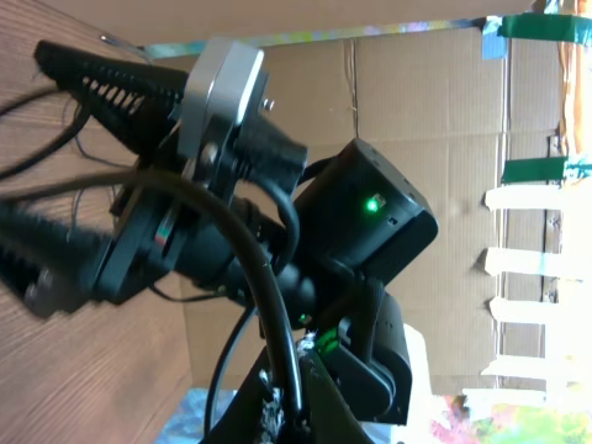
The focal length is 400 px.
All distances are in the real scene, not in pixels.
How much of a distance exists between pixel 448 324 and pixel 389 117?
0.49m

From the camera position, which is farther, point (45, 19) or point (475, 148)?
point (475, 148)

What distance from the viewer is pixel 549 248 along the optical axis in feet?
2.81

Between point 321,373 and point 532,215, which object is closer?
point 321,373

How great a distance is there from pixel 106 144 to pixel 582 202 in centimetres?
94.6

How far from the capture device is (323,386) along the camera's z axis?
71mm

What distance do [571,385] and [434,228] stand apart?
954 millimetres

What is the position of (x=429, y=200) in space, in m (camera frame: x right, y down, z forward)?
(0.290, -0.047, 0.871)

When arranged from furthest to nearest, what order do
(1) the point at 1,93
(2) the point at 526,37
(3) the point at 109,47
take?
1. (2) the point at 526,37
2. (3) the point at 109,47
3. (1) the point at 1,93

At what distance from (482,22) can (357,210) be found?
0.77m

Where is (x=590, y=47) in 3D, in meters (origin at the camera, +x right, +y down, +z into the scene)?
(0.572, -0.339, 0.775)

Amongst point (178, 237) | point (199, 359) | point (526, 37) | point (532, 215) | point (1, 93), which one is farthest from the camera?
point (199, 359)

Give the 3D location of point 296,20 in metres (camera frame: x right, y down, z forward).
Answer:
(0.001, -0.365, 0.724)

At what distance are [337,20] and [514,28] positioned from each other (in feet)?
1.18

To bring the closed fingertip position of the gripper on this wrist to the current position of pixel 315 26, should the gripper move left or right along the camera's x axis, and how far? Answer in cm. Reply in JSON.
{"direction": "right", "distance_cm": 3.8}

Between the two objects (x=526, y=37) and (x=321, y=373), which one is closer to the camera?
(x=321, y=373)

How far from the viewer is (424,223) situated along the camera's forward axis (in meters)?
0.23

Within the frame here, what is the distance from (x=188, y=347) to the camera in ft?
3.29

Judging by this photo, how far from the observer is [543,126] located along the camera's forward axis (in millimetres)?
813

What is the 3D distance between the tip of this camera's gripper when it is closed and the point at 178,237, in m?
0.10

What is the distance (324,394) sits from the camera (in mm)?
68

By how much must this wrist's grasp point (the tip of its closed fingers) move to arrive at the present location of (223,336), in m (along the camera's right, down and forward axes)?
(-0.176, 0.247, 0.890)

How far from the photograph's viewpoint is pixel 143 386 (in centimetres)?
78.5

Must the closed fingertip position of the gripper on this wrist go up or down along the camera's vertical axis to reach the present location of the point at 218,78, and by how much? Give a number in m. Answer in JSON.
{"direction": "up", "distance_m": 0.089}

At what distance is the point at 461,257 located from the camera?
2.904 ft

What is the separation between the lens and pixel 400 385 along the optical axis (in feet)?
0.80

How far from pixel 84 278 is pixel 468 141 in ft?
2.75
